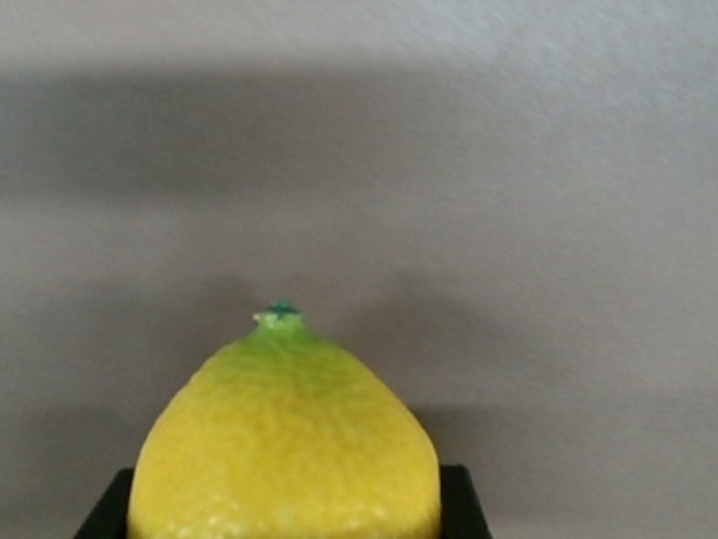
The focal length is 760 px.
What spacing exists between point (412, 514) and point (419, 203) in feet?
0.222

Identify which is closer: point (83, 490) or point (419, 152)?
point (419, 152)

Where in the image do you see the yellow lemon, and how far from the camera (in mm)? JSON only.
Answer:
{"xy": [282, 490], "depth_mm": 118}

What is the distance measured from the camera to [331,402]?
0.428 ft

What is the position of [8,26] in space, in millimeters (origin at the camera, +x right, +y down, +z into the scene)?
(-75, -52, 158)

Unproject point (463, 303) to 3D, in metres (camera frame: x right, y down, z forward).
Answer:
(0.023, 0.007, 0.171)

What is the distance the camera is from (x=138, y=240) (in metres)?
0.170

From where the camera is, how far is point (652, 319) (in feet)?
0.563

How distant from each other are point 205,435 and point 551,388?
0.280 feet

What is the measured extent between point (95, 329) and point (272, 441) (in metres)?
0.072

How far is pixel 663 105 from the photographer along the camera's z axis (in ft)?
0.522

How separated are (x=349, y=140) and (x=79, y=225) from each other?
2.50 inches

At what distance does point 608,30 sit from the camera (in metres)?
0.155

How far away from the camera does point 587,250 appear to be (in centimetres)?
16.8

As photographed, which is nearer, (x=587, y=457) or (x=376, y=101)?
(x=376, y=101)

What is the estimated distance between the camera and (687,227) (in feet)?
0.544

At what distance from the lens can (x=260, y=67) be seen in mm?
159
